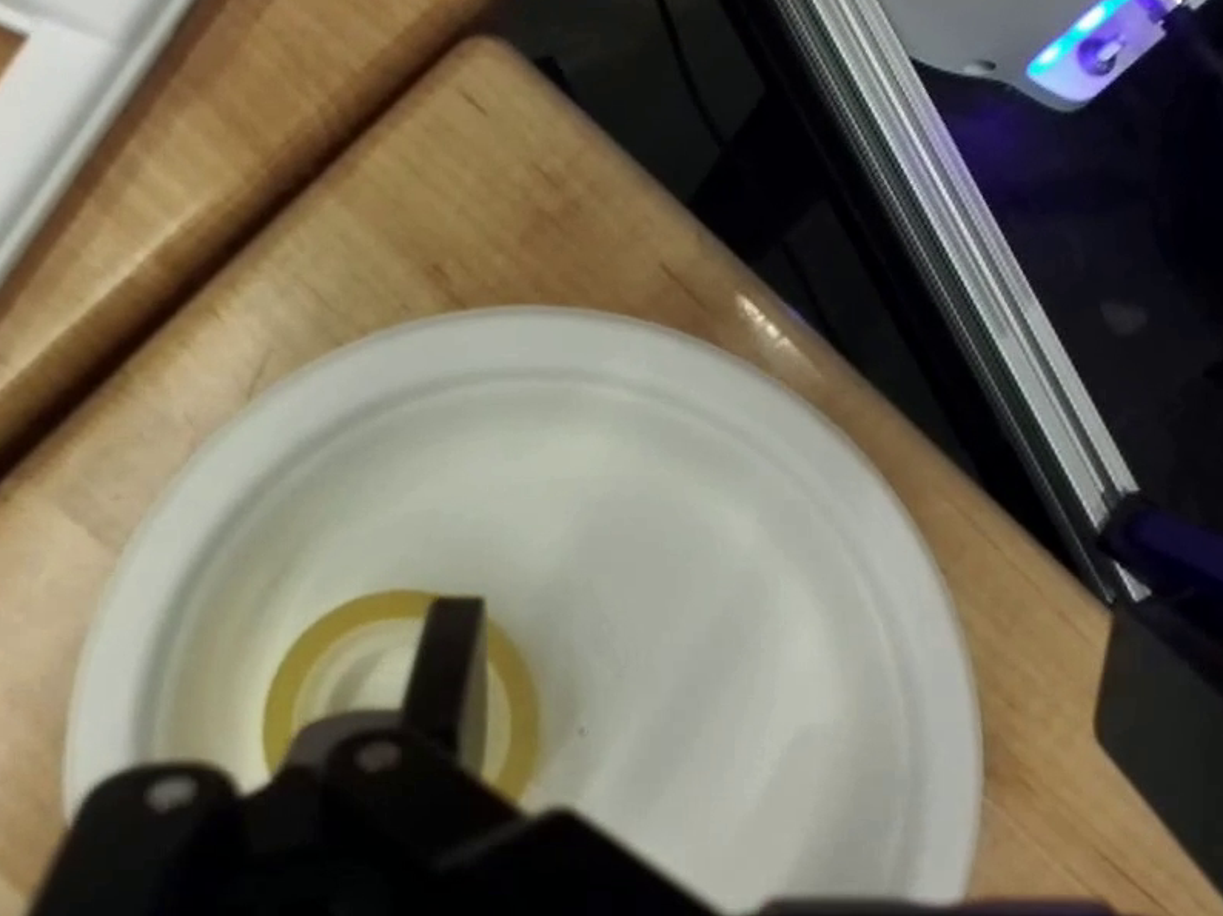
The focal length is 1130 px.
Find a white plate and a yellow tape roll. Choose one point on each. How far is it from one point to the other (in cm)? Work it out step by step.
White plate: pixel (529, 456), depth ≈ 20.4 cm
Yellow tape roll: pixel (384, 607), depth ≈ 20.0 cm
Difference in the image plane ≈ 3.7 cm
Depth difference = 20.4 - 20.0 = 0.4 cm
Distance = √(difference in the image plane² + depth difference²) = √(3.7² + 0.4²) = 3.7 cm
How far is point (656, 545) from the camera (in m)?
0.209
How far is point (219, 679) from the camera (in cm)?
19.2
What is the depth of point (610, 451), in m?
0.205
